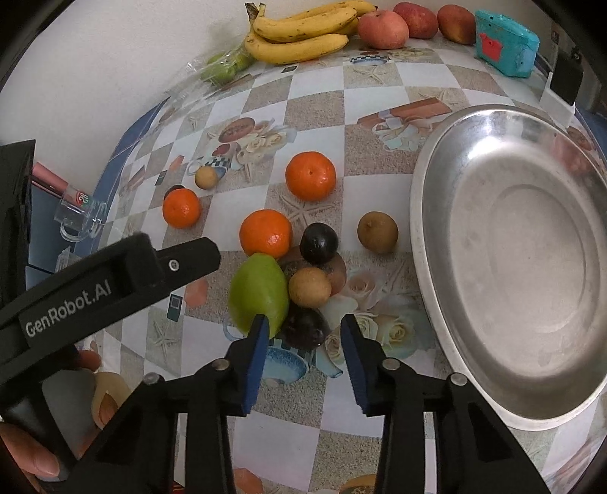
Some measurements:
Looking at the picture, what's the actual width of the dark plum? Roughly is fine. 26 millimetres.
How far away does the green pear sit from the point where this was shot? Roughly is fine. 127 millimetres.
